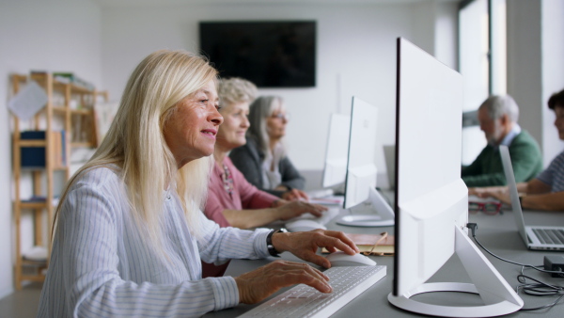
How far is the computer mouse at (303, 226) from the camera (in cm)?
161.6
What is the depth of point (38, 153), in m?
3.771
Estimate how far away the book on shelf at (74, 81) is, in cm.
408.6
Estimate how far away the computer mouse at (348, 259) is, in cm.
118.1
